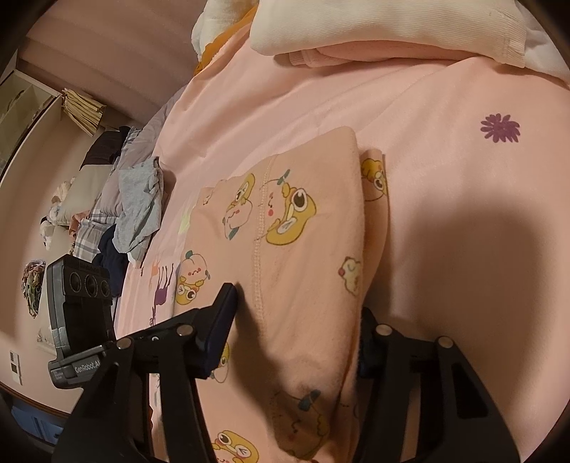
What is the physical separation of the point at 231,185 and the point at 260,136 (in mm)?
95

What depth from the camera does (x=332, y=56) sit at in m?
0.154

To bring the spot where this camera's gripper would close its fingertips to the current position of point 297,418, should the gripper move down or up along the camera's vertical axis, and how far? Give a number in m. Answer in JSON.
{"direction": "down", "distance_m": 0.037}

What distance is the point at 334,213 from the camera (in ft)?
0.294

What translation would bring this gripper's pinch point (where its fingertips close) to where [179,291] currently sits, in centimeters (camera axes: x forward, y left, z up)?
(4.5, 9.7, -1.5)

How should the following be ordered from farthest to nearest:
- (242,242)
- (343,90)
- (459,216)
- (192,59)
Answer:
(192,59) → (343,90) → (242,242) → (459,216)

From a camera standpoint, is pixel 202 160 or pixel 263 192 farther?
pixel 202 160

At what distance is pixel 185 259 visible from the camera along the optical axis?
0.589 ft

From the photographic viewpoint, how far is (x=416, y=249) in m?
0.083

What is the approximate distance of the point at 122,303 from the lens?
1.582 feet

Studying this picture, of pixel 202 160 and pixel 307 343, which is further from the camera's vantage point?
pixel 202 160

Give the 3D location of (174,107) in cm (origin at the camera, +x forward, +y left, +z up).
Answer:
(33.8, 22.1, 25.0)

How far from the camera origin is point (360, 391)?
71mm

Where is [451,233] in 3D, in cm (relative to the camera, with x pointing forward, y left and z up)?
(7.3, -7.0, 0.0)

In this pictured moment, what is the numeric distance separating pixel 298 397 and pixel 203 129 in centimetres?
36.1

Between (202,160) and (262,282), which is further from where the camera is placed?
(202,160)

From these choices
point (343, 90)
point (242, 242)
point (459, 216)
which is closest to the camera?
point (459, 216)

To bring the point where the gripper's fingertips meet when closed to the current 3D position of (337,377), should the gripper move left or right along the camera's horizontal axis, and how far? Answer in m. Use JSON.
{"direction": "right", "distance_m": 0.017}

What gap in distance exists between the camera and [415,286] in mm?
78

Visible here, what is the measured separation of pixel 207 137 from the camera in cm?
31.7

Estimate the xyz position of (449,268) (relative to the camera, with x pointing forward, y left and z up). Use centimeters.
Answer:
(7.0, -6.7, -1.4)

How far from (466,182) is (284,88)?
0.748 ft

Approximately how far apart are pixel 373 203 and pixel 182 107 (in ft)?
1.333

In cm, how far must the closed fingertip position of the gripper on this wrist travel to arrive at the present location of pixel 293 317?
4.5

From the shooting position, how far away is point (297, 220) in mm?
103

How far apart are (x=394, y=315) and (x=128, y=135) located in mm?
1432

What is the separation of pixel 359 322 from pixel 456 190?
73 millimetres
